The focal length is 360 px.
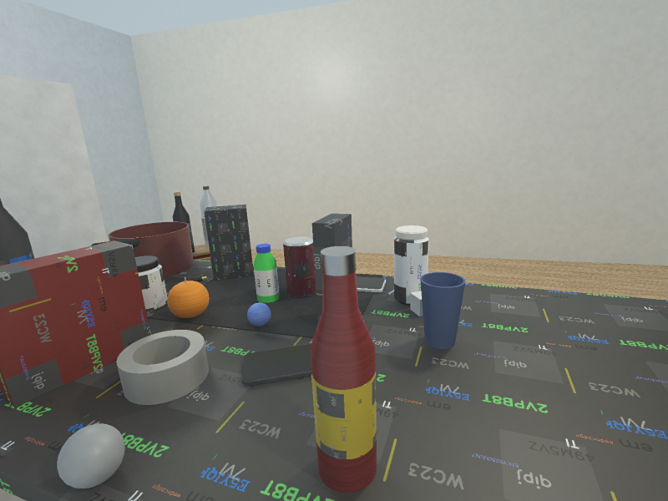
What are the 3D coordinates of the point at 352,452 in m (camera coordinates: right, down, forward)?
(0.017, 0.185, 0.334)

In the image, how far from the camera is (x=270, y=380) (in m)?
0.512

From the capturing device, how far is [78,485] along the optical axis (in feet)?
1.131

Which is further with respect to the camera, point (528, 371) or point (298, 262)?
point (298, 262)

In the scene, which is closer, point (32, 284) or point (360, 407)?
point (360, 407)

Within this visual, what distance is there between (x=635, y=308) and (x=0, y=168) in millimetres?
1493

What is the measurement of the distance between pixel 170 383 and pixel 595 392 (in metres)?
0.549

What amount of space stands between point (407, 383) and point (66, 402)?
46.2cm

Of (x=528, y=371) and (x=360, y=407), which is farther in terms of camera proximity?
(x=528, y=371)

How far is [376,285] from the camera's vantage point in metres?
0.818

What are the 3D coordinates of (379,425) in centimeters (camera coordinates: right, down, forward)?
(5.3, 20.5, 42.7)

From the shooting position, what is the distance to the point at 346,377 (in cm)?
31.1

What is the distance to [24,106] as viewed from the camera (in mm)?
994

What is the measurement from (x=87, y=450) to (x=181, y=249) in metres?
0.692

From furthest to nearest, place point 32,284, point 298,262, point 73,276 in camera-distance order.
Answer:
1. point 298,262
2. point 73,276
3. point 32,284

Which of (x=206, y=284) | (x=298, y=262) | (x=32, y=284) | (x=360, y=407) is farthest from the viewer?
(x=206, y=284)

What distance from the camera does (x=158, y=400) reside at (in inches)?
18.87

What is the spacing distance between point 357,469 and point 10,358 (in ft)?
1.534

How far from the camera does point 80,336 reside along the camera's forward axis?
538mm

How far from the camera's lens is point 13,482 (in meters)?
0.381

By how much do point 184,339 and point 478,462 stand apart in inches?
16.63

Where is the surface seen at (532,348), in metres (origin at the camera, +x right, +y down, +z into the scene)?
(0.308, 0.152, 0.566)

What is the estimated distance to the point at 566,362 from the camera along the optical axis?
527 mm
